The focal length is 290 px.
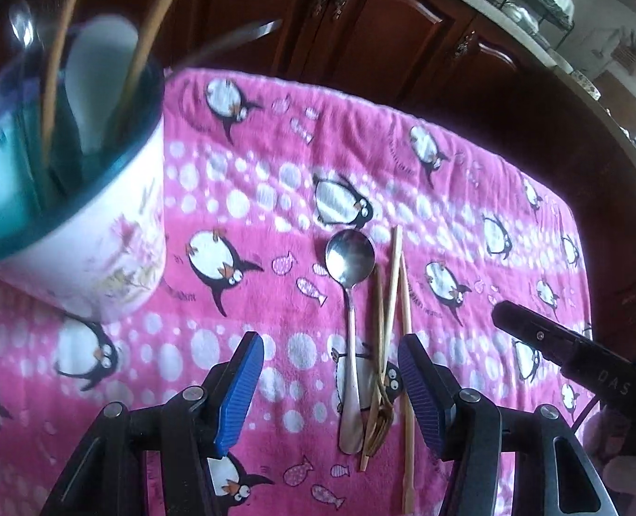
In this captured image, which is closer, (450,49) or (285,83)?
(285,83)

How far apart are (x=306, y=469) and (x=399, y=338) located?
113 mm

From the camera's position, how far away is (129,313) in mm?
150

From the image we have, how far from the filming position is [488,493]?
0.117 feet

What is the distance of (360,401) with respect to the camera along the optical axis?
0.555ft

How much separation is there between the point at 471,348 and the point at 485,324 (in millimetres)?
35

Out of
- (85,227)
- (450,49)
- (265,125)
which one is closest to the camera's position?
(85,227)

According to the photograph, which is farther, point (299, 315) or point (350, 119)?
point (350, 119)

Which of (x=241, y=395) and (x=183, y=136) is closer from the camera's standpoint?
(x=241, y=395)

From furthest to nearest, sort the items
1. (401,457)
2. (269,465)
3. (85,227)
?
(401,457), (269,465), (85,227)

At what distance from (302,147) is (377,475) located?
0.841 feet

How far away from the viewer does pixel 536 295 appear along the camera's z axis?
0.279 m

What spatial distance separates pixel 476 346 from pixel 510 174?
0.747ft

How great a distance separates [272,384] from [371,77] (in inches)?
35.15

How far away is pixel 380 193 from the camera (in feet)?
0.833

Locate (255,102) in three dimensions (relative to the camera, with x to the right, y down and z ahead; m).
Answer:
(-0.053, -0.130, 0.212)

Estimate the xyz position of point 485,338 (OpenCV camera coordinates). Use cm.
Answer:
(15.2, 7.2, 22.2)

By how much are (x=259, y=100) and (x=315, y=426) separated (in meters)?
0.247

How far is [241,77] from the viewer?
0.211m

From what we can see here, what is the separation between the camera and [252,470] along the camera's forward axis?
5.09 inches

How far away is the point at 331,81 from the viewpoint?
76.6cm

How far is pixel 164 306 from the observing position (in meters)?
0.161

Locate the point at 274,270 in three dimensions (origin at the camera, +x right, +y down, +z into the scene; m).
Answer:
(-0.030, 0.008, 0.195)
